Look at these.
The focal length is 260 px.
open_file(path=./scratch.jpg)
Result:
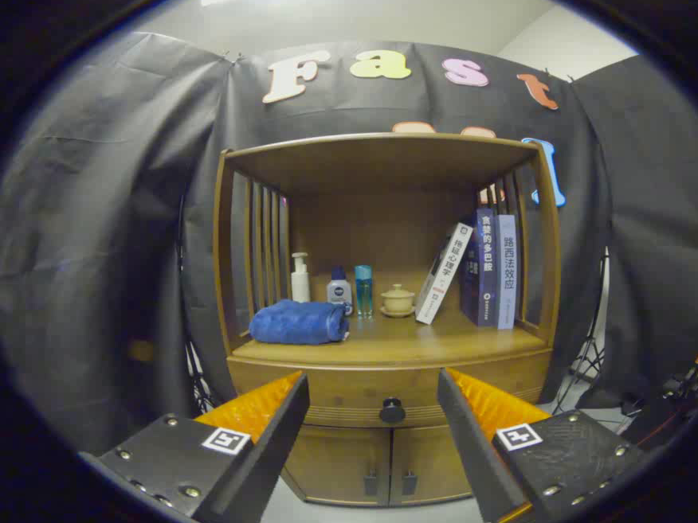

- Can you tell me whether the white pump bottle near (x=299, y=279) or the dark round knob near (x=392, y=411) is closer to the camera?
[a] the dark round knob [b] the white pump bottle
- [a] the dark round knob
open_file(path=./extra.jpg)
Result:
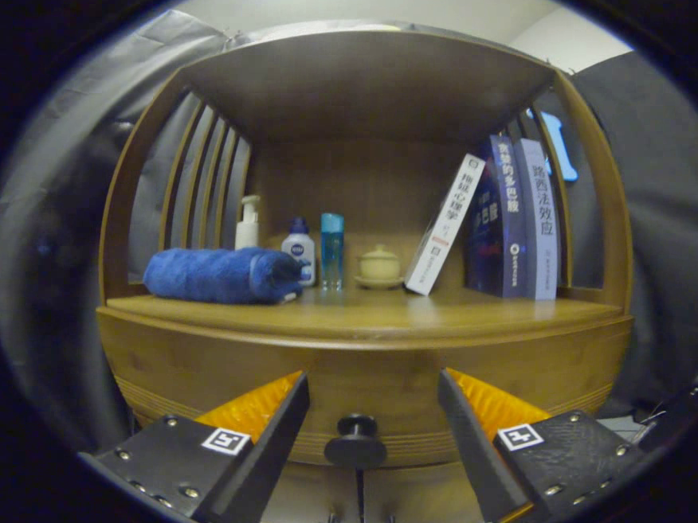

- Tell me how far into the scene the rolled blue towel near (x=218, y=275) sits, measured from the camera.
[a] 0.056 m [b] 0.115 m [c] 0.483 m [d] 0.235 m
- [d] 0.235 m
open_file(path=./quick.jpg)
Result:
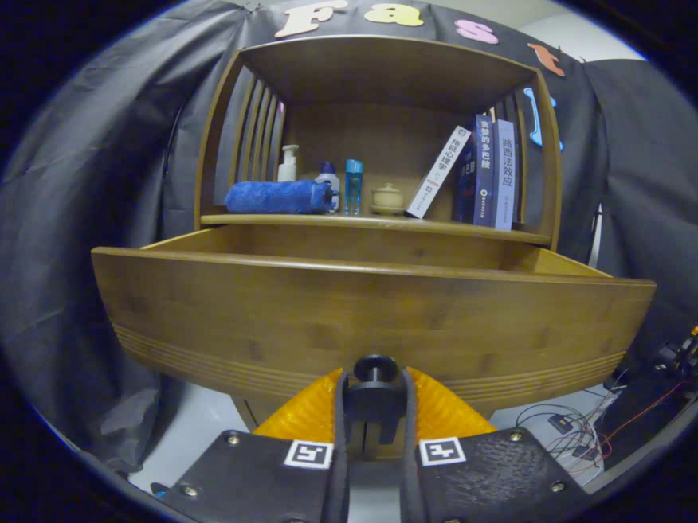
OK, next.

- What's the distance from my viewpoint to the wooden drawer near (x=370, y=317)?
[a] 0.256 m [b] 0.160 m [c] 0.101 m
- [b] 0.160 m
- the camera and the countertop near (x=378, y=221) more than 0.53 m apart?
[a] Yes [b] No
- [b] No
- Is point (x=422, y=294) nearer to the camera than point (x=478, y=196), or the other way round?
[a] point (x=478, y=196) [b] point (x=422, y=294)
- [b] point (x=422, y=294)
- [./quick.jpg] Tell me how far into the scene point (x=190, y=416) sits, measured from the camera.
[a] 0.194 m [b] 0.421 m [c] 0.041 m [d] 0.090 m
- [b] 0.421 m
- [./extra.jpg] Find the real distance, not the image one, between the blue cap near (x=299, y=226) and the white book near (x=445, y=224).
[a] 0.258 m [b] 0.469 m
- [a] 0.258 m
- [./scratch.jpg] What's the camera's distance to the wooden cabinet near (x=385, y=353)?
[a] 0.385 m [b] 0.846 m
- [a] 0.385 m
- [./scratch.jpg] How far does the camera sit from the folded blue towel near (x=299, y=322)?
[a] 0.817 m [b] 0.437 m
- [b] 0.437 m
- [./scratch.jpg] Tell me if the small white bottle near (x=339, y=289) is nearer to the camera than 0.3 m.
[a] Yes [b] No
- [b] No
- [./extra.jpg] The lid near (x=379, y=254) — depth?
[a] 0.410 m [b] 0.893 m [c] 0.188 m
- [a] 0.410 m
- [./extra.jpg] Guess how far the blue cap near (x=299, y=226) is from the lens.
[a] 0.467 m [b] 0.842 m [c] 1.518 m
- [a] 0.467 m
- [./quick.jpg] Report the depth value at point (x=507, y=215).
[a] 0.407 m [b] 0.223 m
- [a] 0.407 m
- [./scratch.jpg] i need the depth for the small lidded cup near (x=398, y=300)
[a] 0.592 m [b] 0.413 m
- [a] 0.592 m
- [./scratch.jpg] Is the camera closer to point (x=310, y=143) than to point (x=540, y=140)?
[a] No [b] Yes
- [b] Yes
